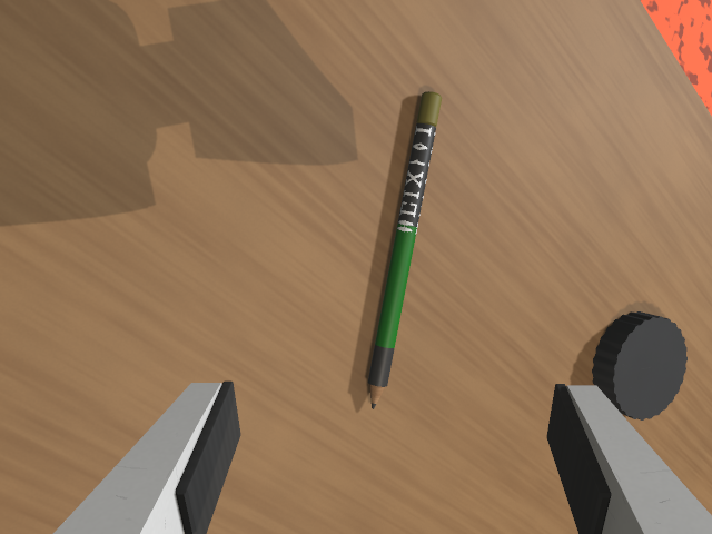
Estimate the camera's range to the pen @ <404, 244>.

237mm

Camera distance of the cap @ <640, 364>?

294mm

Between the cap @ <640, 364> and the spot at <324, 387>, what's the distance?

174mm

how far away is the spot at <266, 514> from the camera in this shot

238mm

